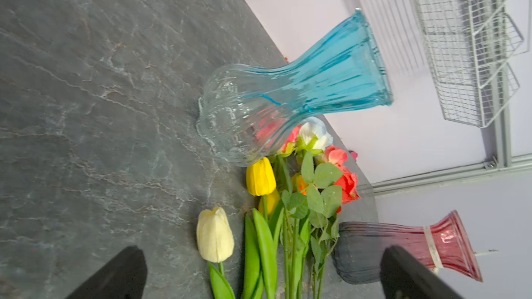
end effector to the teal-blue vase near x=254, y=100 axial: 16.3 cm.
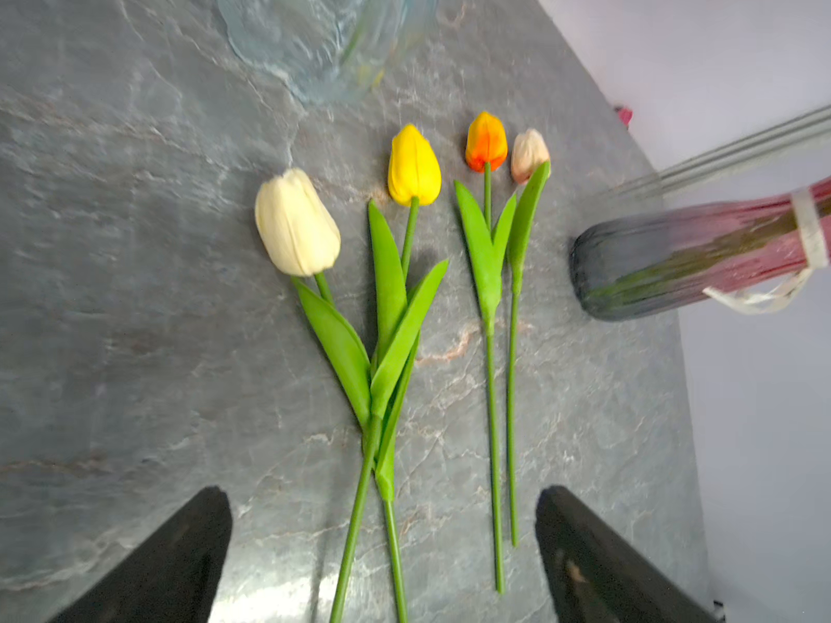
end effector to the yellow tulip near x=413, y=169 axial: 16.2 cm.
